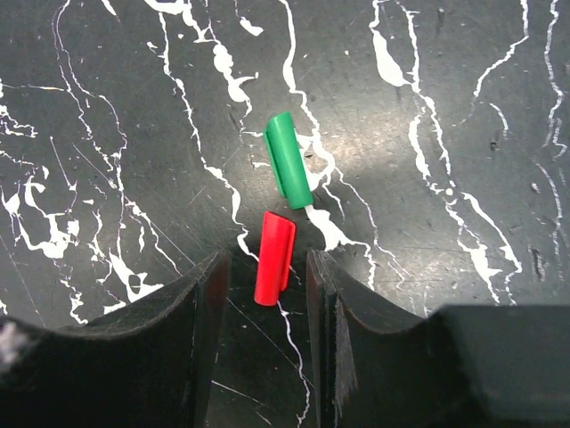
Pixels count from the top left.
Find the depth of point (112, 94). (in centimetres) 17 centimetres.
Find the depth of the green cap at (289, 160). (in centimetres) 15 centimetres.
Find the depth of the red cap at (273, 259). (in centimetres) 16 centimetres.
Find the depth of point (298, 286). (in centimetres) 17 centimetres.
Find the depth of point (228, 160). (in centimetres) 16 centimetres.
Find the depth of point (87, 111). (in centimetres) 17 centimetres.
